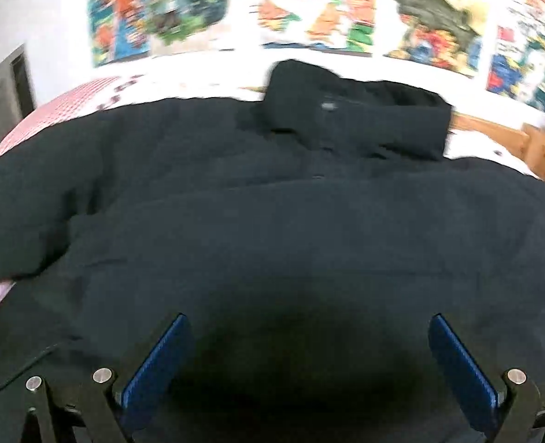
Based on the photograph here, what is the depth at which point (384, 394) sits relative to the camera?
0.13 metres

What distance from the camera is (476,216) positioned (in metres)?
0.20

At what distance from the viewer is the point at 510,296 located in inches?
6.01

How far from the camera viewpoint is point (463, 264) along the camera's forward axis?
0.18 meters

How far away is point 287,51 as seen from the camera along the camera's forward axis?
57.7cm

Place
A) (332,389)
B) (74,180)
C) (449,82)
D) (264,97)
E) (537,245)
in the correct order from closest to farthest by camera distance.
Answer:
(332,389) → (537,245) → (74,180) → (264,97) → (449,82)

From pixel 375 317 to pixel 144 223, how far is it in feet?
0.59

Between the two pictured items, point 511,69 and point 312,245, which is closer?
point 312,245

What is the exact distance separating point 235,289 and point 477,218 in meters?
0.21

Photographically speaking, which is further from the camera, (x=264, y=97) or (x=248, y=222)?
(x=264, y=97)

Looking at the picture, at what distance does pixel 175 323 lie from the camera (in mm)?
100

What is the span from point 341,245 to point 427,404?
0.397 ft

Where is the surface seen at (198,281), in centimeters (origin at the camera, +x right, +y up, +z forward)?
(-4.9, -3.8, 18.1)

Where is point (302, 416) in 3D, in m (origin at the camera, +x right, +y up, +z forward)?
(0.013, -0.102, 0.126)

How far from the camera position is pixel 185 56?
63.1 centimetres

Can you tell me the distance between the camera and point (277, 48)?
1.896ft

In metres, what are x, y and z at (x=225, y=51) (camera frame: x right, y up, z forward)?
(-0.126, 0.411, 0.607)

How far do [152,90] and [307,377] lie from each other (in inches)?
16.68

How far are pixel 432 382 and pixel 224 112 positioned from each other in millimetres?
337

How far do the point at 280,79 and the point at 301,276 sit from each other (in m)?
0.24

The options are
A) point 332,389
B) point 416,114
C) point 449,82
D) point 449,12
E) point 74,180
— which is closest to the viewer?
point 332,389

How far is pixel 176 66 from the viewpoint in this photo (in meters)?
0.65

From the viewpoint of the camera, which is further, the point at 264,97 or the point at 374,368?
the point at 264,97
